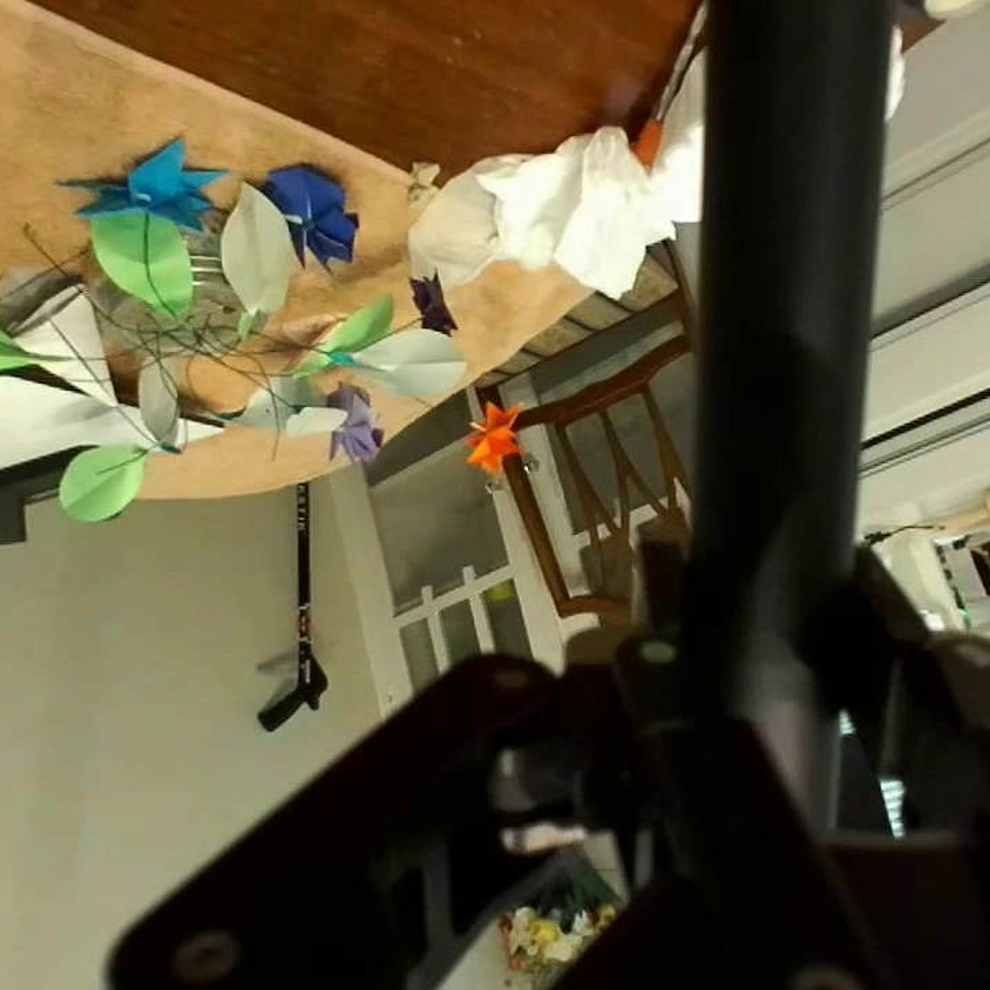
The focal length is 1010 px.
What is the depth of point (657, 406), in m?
1.752
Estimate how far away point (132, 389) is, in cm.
66.4
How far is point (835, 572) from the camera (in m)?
0.144
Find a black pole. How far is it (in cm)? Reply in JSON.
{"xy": [803, 50], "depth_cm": 12.5}
